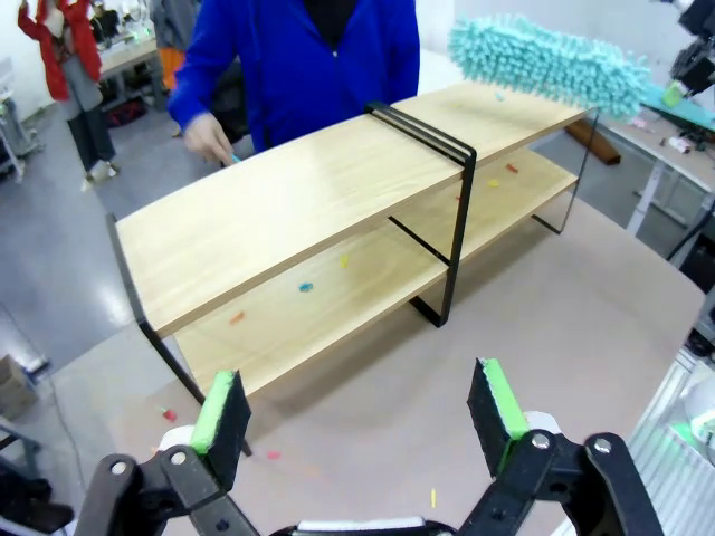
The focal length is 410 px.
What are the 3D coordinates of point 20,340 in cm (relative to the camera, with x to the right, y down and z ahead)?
(-173.5, 34.0, 155.3)

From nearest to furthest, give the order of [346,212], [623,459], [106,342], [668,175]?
1. [623,459]
2. [346,212]
3. [106,342]
4. [668,175]

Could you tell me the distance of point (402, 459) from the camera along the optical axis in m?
0.568

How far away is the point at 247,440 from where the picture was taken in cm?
59.5

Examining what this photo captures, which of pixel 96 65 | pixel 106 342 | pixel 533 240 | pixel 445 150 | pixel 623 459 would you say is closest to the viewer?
pixel 623 459

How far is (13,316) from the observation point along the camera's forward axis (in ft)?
5.464

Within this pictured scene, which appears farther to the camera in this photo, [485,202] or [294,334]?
[485,202]

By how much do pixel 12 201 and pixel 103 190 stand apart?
1.102 m

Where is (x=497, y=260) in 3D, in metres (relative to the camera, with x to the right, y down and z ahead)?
(0.299, -0.028, 0.831)

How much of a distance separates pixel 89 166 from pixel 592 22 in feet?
13.069

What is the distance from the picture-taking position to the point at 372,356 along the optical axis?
0.693 metres

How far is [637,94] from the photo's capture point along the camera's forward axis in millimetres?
401

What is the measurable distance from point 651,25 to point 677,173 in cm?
118.0

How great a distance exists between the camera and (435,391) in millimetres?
644

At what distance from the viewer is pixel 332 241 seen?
0.409m

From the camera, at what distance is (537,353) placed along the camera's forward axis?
67.8cm

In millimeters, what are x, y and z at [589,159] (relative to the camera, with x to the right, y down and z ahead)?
(1736, -861, 2613)

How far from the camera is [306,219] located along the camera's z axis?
41.8 centimetres

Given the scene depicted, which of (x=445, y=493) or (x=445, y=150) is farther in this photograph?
(x=445, y=493)

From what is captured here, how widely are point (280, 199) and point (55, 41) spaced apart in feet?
8.376

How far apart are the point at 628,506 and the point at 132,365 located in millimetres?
1757

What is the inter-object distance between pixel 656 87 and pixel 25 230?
3.287 metres

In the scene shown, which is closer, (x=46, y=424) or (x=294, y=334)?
(x=294, y=334)
